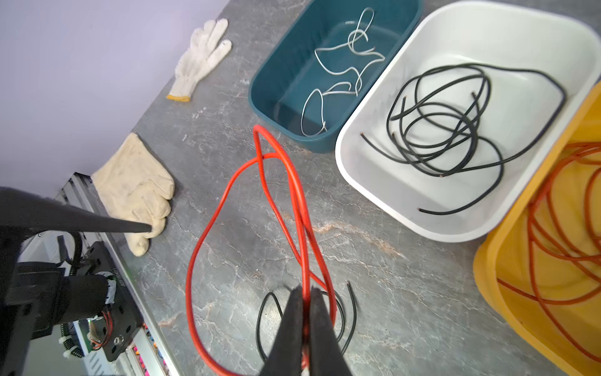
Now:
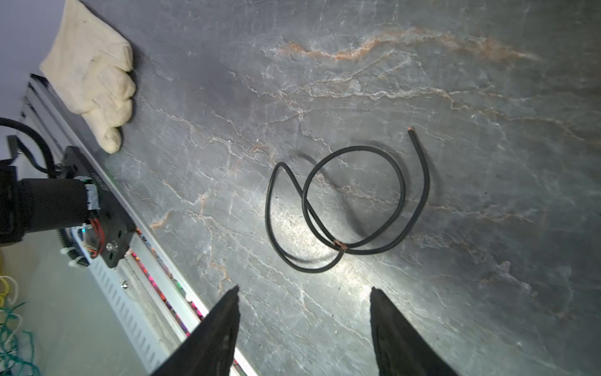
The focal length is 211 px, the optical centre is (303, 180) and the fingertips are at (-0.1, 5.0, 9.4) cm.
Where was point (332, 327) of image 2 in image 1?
out of view
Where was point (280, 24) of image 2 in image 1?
[279, 199]
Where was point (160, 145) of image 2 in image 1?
[182, 258]
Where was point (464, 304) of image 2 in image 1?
out of view
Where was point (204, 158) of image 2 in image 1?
[216, 274]
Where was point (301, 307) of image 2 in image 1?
out of view
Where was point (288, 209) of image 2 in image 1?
[273, 325]
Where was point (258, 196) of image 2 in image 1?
[252, 311]
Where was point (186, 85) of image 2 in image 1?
[211, 219]
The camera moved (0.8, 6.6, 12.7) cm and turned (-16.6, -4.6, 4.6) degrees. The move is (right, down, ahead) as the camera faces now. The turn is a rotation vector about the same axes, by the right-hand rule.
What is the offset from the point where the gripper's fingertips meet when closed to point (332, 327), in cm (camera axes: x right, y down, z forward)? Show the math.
Match in image 1: out of view, so can't triangulate
Depth ≈ 16.6 cm
Right of the camera ≈ 2.3 cm
Down from the camera ≈ 10.8 cm
From the fingertips = (right, down, depth) − fingertips = (2.3, 10.8, 16.6) − (-0.1, 5.0, 9.4) = (2.4, 5.8, 7.2) cm
Between the fingers? no
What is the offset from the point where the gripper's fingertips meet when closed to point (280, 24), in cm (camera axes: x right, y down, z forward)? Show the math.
Match in image 1: (279, 199)
Lens distortion: small, but non-square pixels can throw off triangulation
Depth ≈ 18.7 cm
Right of the camera ≈ -2.1 cm
Down from the camera ≈ -13.0 cm
From the fingertips = (right, down, depth) − fingertips = (-2.1, -13.0, 18.7) − (-0.1, 5.0, 9.4) = (-2.0, -18.0, 9.3) cm
Between the fingers? no
